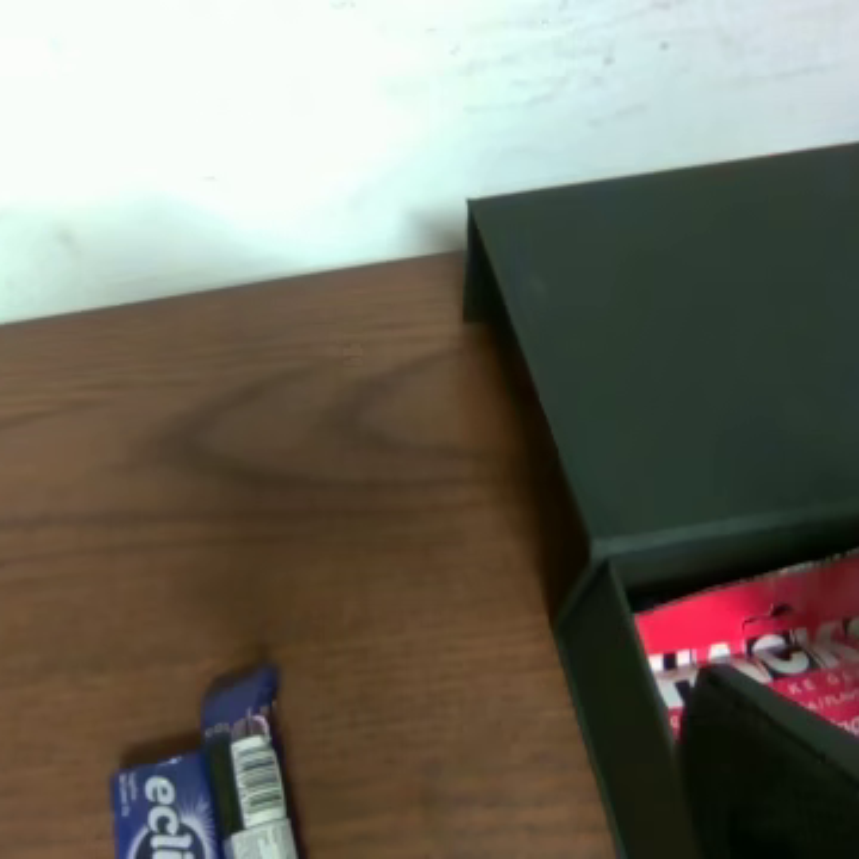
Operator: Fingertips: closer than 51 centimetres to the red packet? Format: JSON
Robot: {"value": true}
